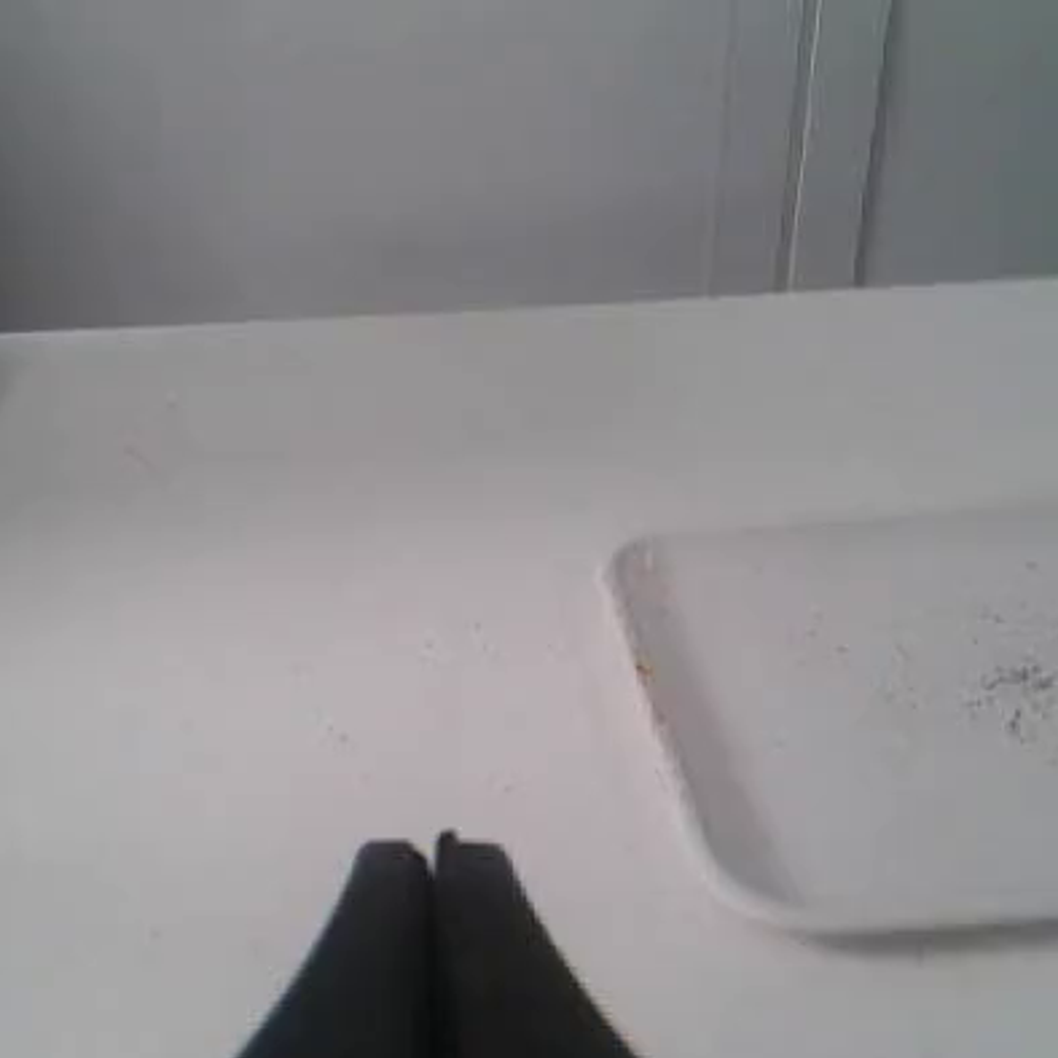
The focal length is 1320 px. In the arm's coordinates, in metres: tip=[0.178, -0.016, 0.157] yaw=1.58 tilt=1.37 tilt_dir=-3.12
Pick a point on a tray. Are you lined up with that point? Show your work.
Tray: pixel (823, 806)
Spot straight below the gripper: below the picture
Error right in the picture ≈ 0.110 m
Error up in the picture ≈ 0.200 m
Picture right, in the arm's axes = (cos(yaw), sin(yaw)) = (cos(1.58), sin(1.58)) = (-0.009, 1.000)
Picture up, in the arm's axes = (-sin(yaw), cos(yaw)) = (-1.000, -0.009)
Move = error right · picture right + error up · picture up = 0.110 · (-0.009, 1.000) + 0.200 · (-1.000, -0.009) = (-0.201, 0.108) m
Goal = tip + move = (0.178, -0.016) + (-0.201, 0.108) = (-0.023, 0.092) m
Length of the move = √((-0.201)² + 0.108²) = 0.228 m
Lined up (within 0.02 m)? 0.228 ≥ 0.02, so no
